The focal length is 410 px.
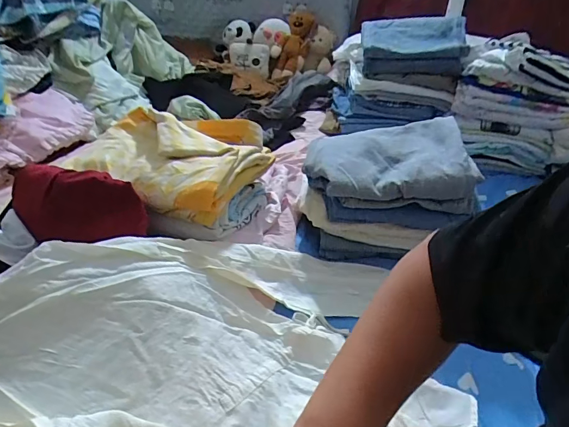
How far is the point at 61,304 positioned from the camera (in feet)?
1.562

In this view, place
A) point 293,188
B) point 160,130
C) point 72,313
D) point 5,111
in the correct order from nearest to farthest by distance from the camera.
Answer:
point 72,313 → point 160,130 → point 293,188 → point 5,111

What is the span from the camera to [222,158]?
65.7 cm

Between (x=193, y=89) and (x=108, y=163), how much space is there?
0.620 meters

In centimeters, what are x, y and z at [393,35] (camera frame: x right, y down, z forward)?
(27.8, -45.5, 104.5)

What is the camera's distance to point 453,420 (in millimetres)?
470

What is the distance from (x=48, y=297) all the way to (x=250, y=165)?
14.56 inches

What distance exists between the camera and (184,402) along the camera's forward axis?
441 mm

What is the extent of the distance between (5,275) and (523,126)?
1.099 meters

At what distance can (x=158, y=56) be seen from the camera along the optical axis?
5.035 ft

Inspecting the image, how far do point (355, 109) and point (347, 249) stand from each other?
1.690 feet

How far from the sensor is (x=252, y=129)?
0.745 meters

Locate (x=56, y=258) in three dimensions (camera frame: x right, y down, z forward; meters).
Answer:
(-0.284, 0.057, 0.510)

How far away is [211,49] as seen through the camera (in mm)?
1764

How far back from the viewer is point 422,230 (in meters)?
0.708

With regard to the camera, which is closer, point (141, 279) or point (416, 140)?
point (141, 279)

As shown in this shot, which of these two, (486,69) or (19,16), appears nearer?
(486,69)

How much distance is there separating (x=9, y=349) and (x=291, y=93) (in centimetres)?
102.3

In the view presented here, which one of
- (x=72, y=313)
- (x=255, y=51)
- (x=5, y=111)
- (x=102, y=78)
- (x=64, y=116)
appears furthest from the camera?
(x=255, y=51)

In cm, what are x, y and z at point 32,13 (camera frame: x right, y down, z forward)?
(-70.0, -55.4, 113.6)

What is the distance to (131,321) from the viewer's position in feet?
1.560

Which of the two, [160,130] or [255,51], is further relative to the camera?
[255,51]

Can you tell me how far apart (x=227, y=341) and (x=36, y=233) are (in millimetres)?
344
